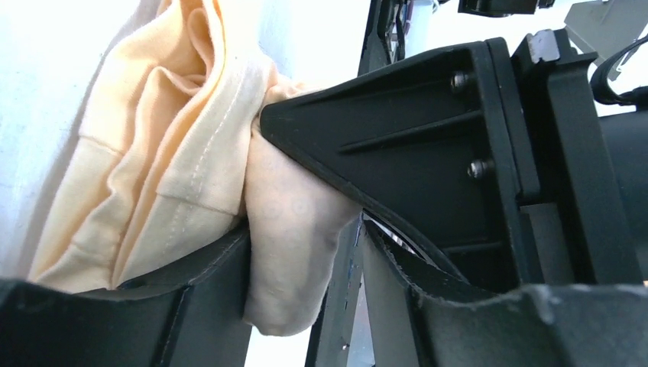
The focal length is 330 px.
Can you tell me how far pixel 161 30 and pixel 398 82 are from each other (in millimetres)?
74

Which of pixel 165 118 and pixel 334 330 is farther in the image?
pixel 334 330

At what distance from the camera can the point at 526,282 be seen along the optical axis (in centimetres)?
8.9

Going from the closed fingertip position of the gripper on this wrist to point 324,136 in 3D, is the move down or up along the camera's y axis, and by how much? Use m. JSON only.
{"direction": "up", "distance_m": 0.035}

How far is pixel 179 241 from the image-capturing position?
10.5cm

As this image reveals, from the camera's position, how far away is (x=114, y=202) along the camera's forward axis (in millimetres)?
83

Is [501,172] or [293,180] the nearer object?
[501,172]

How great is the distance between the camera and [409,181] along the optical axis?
0.354ft

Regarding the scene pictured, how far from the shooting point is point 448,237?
0.103 metres

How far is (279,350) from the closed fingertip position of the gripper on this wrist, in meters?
0.105

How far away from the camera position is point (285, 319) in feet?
0.406

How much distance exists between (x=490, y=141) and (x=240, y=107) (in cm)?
7.9

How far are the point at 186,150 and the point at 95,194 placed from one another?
0.027 metres

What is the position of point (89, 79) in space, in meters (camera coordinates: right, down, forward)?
(-0.054, -0.025, 0.075)

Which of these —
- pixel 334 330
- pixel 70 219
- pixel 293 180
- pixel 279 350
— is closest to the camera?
pixel 70 219

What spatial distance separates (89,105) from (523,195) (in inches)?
4.43

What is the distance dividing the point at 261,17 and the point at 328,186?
78 millimetres

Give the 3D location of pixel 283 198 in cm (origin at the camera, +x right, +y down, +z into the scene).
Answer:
(-1.4, 0.4, 11.8)

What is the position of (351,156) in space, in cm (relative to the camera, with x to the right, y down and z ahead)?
(1.0, -1.1, 11.3)

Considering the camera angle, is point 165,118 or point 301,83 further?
point 301,83

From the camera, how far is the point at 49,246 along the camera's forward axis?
0.236 ft

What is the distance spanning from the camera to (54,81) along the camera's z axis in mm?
68

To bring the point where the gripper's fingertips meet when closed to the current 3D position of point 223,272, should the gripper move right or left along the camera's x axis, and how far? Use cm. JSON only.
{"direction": "left", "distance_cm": 2.4}

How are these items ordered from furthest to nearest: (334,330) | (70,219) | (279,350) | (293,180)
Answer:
1. (334,330)
2. (279,350)
3. (293,180)
4. (70,219)

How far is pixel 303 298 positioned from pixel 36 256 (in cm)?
8.2

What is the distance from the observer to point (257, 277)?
0.122 m

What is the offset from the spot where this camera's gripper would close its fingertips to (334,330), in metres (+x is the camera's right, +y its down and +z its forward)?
(0.017, 0.127, 0.182)
